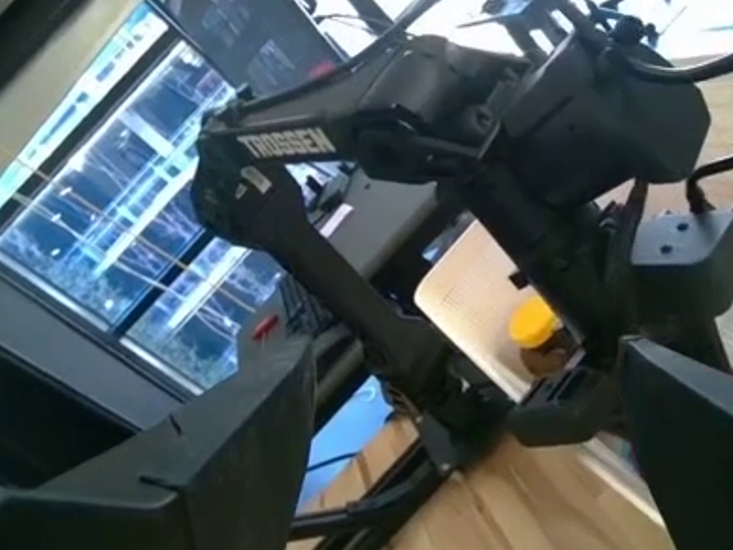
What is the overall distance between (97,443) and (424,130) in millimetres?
2874

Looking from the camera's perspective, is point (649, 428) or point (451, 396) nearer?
point (649, 428)

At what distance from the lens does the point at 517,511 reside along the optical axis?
605 millimetres

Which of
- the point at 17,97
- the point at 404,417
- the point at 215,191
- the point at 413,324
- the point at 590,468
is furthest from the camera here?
the point at 17,97

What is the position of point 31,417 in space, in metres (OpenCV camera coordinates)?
(-1.384, 0.589, 2.671)

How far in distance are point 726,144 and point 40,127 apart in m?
3.584

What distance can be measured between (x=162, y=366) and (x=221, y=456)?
3.933 metres

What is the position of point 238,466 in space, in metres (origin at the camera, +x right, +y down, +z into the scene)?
(-0.015, 0.022, 0.073)

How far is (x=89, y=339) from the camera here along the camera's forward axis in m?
3.301

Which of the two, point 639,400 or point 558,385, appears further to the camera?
point 558,385

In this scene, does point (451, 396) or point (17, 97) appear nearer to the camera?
point (451, 396)

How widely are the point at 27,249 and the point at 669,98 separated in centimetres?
384.7

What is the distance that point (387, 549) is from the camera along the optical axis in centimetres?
71.8

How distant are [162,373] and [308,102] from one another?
3565 millimetres

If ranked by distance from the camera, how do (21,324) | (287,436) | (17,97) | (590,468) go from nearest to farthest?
(287,436)
(590,468)
(21,324)
(17,97)

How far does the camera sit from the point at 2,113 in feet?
10.875

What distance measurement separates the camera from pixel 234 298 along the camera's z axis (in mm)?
3811

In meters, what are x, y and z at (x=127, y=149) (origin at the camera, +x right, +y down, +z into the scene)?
(-1.325, -0.701, 3.512)

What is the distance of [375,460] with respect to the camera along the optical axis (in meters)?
0.854

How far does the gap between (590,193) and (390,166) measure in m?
0.102

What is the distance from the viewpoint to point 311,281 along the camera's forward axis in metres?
0.579

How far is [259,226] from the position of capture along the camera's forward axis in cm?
52.1

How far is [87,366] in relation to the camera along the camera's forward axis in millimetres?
3041
